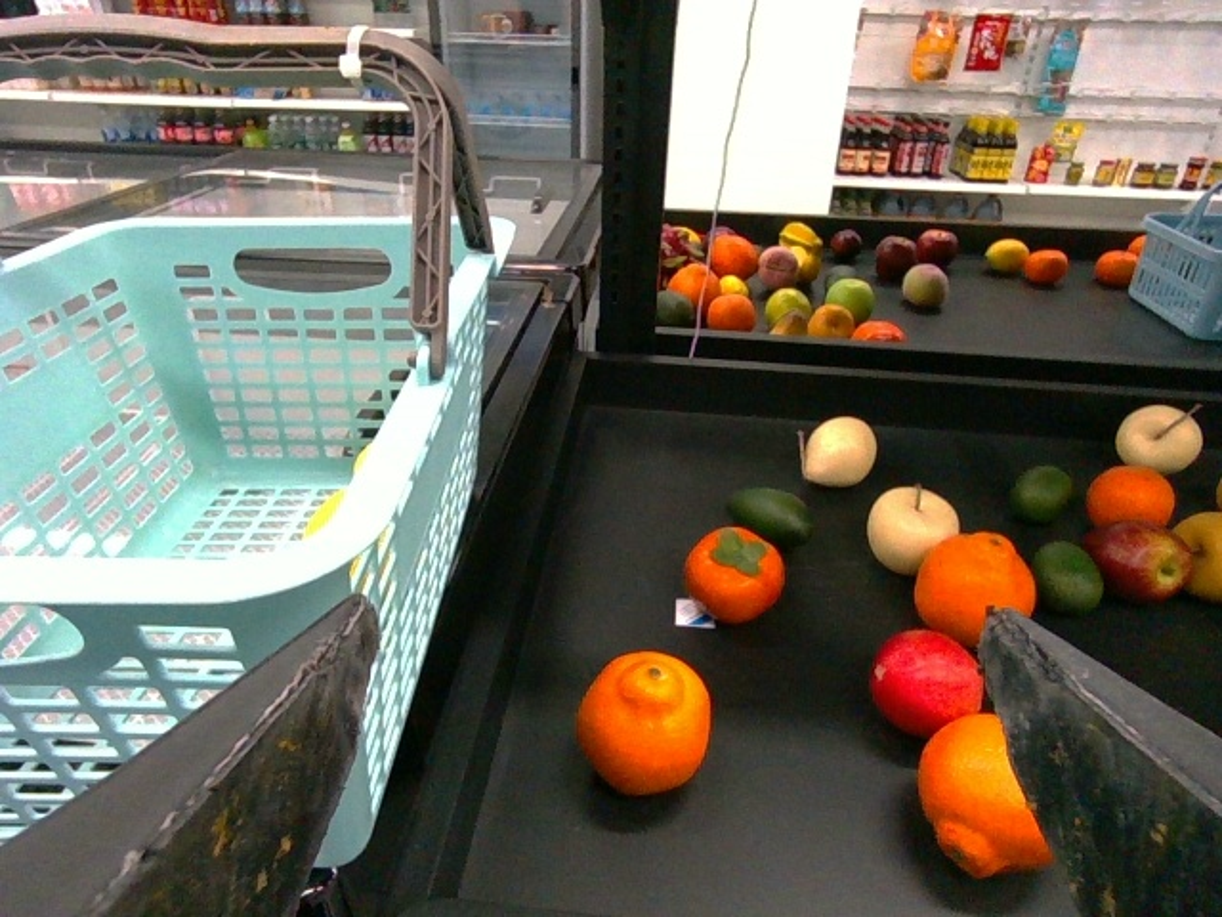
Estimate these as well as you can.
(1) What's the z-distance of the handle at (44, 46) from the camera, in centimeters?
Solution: 28.9 centimeters
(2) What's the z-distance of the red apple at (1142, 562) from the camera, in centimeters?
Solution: 69.2 centimeters
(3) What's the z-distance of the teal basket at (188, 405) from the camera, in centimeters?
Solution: 54.1 centimeters
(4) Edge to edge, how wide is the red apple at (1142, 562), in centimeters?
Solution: 7.4 centimeters
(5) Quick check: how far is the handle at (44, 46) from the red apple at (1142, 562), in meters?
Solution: 0.849 meters
